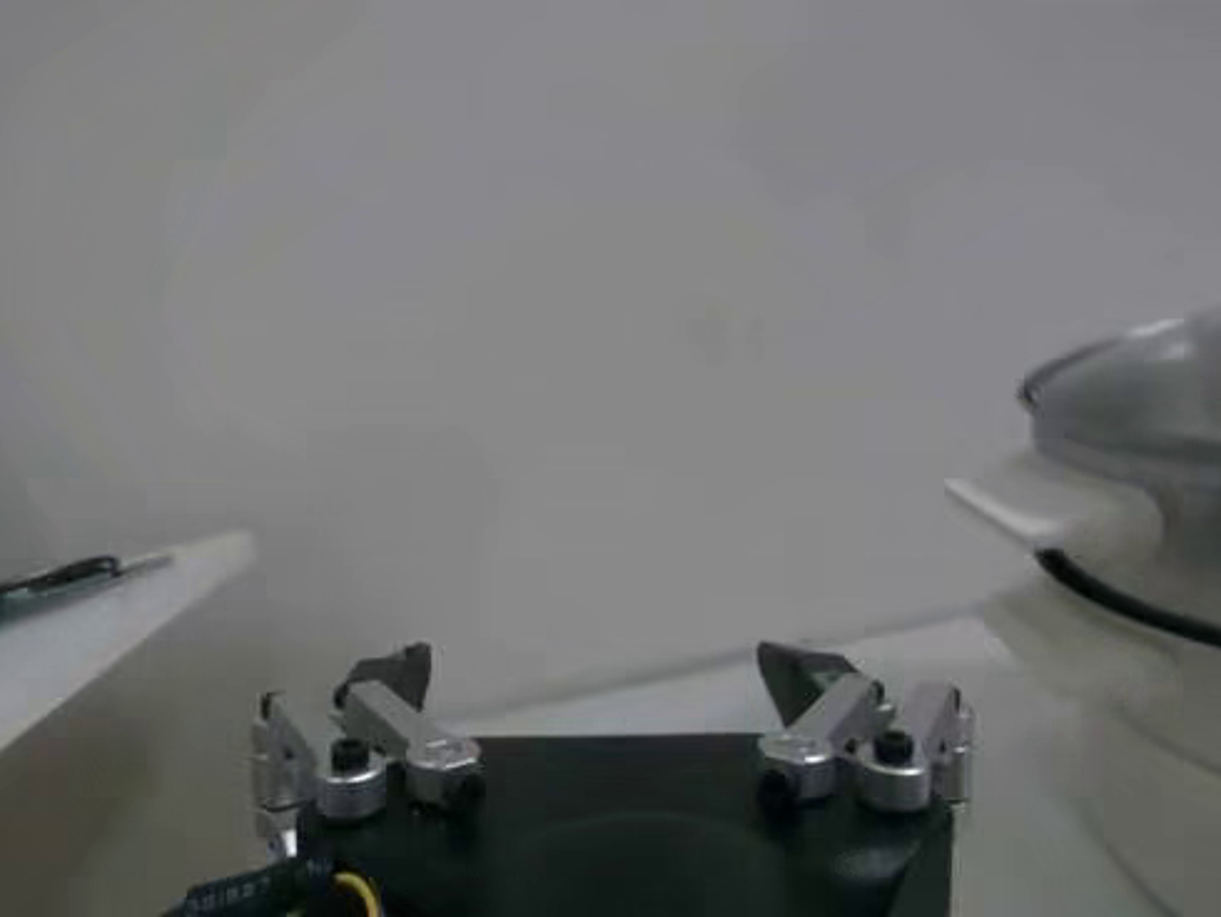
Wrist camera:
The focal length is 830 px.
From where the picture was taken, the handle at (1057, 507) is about 30.5 centimeters away.
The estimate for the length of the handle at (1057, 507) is 7.9 centimeters.
